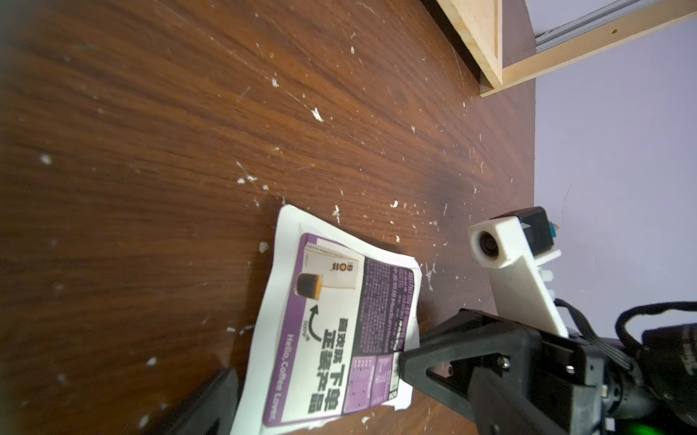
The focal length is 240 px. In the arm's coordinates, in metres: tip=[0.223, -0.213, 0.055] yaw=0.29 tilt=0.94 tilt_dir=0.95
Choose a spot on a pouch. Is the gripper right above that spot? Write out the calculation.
Pouch: at (331, 323)
Where the gripper would land: (313, 356)
Offset right in the image ≈ 0.010 m
Offset up in the image ≈ 0.012 m
Image right, in the arm's axes = (cos(yaw), sin(yaw)) = (cos(0.29), sin(0.29)) = (0.958, 0.286)
Image up, in the arm's axes = (-sin(yaw), cos(yaw)) = (-0.286, 0.958)
Move = offset right × image right + offset up × image up = 0.010 × (0.958, 0.286) + 0.012 × (-0.286, 0.958) = (0.006, 0.014) m
New position = tip + move = (0.223, -0.213) + (0.006, 0.014) = (0.229, -0.199) m
Length of the move = √(0.006² + 0.014²) = 0.015 m
Lined up (within 0.02 m)? 0.015 < 0.02, so yes
